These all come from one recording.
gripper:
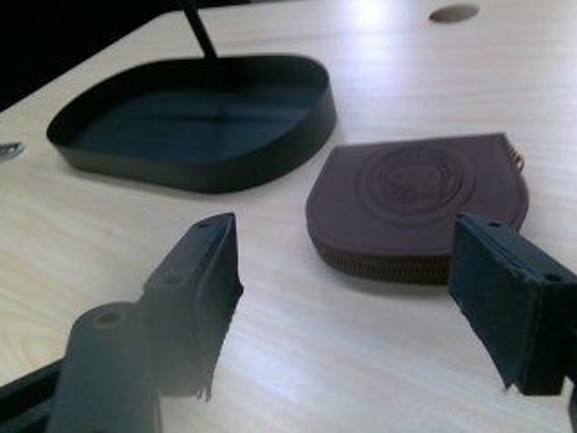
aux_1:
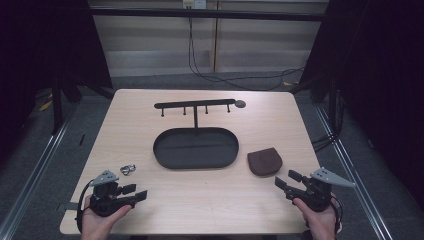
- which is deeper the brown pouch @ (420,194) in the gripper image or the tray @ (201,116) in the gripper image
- The tray, I'd say.
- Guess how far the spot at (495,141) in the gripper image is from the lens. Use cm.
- 20.2 centimeters or so.
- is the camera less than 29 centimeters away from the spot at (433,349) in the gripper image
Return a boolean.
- true
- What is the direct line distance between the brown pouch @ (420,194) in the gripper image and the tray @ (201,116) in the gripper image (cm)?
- Close to 25.0 centimeters.
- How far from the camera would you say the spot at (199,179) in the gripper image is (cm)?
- Maybe 27.9 centimeters.
